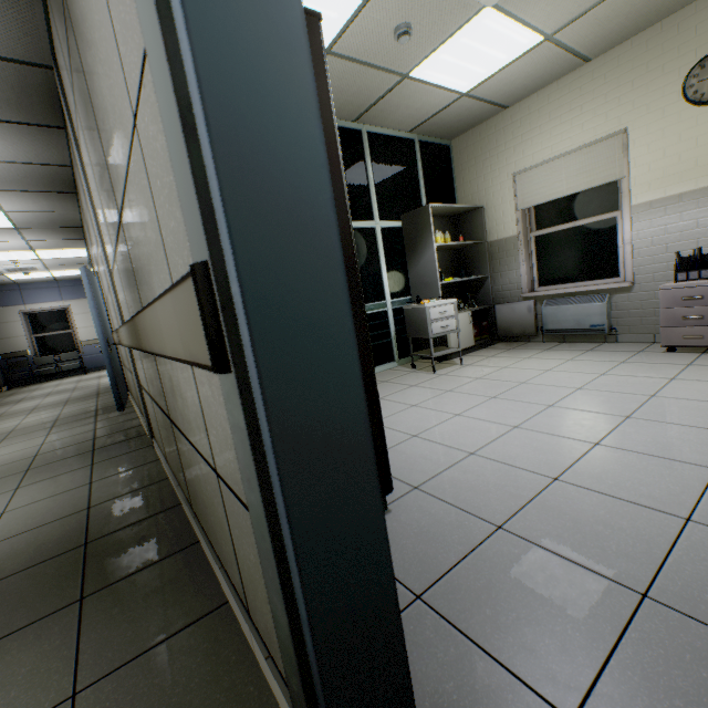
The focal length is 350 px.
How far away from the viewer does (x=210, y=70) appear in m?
0.50

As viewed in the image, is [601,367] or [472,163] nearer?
[601,367]

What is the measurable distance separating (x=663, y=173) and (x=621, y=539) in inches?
168

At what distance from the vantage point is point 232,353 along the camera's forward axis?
574 millimetres

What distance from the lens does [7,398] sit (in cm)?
891

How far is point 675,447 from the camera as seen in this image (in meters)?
1.91

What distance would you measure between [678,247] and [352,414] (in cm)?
489

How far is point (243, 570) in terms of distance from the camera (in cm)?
108

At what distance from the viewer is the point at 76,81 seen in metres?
1.93

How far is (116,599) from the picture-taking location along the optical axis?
147 cm

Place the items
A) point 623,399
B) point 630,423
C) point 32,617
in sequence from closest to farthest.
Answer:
point 32,617 < point 630,423 < point 623,399

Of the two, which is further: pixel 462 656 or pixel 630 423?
pixel 630 423

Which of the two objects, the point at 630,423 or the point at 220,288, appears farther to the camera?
the point at 630,423

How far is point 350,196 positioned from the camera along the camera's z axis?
4.65m

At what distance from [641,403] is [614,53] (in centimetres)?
399

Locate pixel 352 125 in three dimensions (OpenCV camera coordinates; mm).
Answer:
(-22, -2969, 4602)

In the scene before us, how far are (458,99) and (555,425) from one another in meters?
4.21

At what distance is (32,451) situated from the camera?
12.5ft

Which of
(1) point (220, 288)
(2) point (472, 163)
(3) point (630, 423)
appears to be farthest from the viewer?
(2) point (472, 163)

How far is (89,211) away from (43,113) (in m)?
0.90

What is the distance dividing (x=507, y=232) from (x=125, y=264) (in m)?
5.06

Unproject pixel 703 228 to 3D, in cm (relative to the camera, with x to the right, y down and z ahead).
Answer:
(360, -129, 365)

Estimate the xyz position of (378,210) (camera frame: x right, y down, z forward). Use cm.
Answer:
(35, -200, 493)
